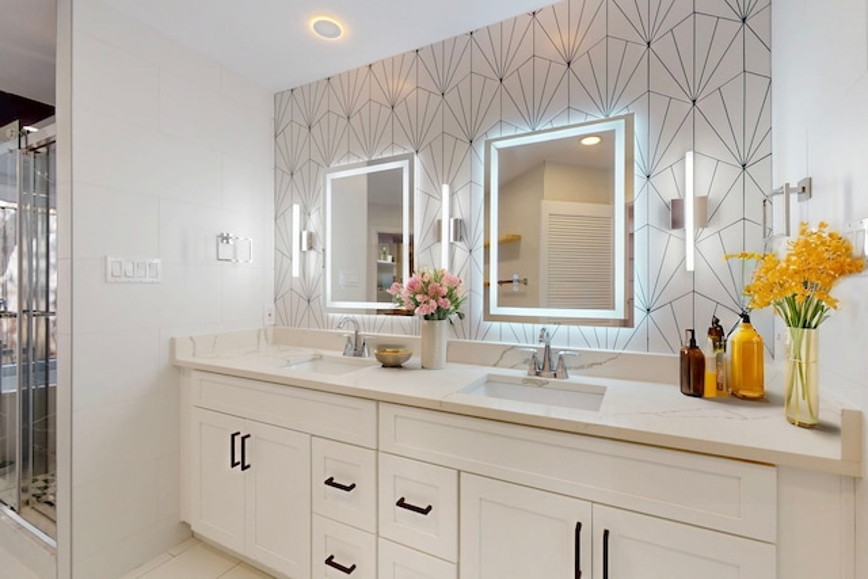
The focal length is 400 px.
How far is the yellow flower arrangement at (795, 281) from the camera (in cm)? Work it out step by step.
Edges: (747, 307), (863, 258)
Real size ≈ 27.9 cm
Size in pixels = √((863 − 747)² + (307 − 258)²) = 126 px
Distance from the camera = focal length × real size / size in pixels = 400 × 27.9 / 126 = 88.6 cm
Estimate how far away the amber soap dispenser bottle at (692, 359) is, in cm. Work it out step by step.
Edges: (692, 328), (692, 396)
Real size ≈ 21.2 cm
Size in pixels = 396 − 328 = 68 px
Distance from the camera = focal length × real size / size in pixels = 400 × 21.2 / 68 = 124.7 cm
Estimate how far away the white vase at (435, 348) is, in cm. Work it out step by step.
Edges: (434, 320), (434, 370)
Real size ≈ 21.3 cm
Size in pixels = 370 − 320 = 50 px
Distance from the camera = focal length × real size / size in pixels = 400 × 21.3 / 50 = 170.4 cm
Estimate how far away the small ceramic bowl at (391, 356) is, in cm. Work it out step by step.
Edges: (374, 355), (412, 355)
Real size ≈ 16.4 cm
Size in pixels = 412 − 374 = 38 px
Distance from the camera = focal length × real size / size in pixels = 400 × 16.4 / 38 = 172.6 cm
